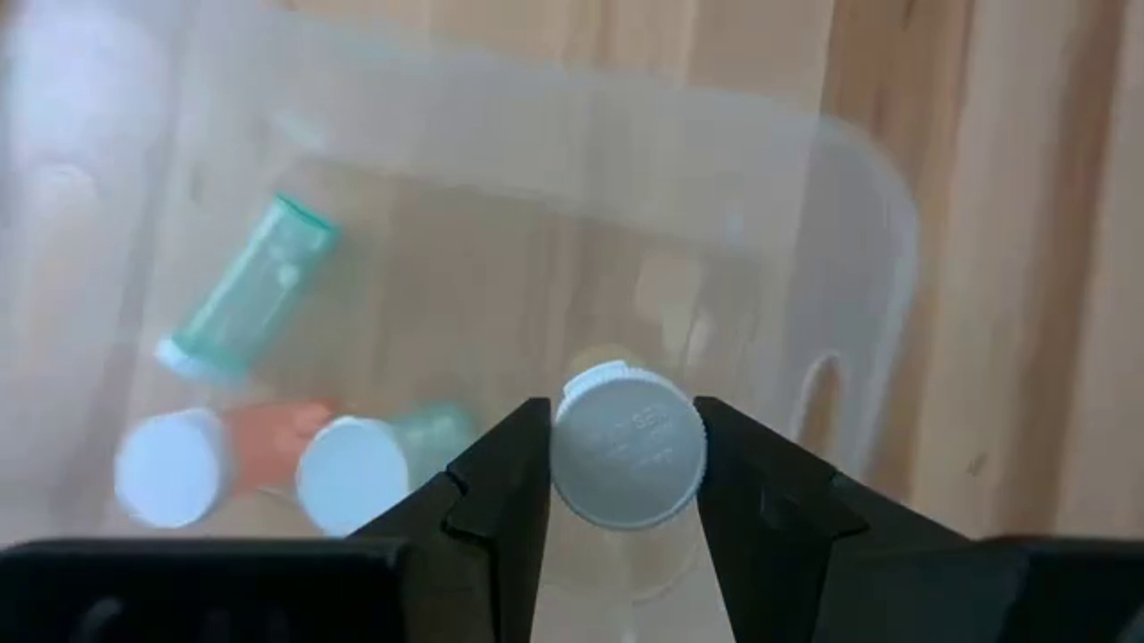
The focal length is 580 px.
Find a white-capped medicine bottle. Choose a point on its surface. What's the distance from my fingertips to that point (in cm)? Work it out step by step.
Where the fingertips would meet: at (629, 427), depth ≈ 11.0 cm
White-capped medicine bottle: at (624, 445), depth ≈ 9.9 cm
Ahead = object depth - fingertip depth = 9.9 - 11.0 = -1.1 cm
Right of the fingertips ≈ -0.2 cm
Down from the fingertips ≈ 0.1 cm
Distance = √(ahead² + right² + down²) = √((-1.1)² + (-0.2)² + 0.1²) = 1.1 cm
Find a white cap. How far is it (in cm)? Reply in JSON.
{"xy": [624, 481], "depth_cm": 9.9}
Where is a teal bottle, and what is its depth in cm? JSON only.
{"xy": [249, 292], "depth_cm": 18.6}
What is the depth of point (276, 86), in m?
0.203
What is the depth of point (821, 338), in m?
0.185
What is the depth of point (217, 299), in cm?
18.2
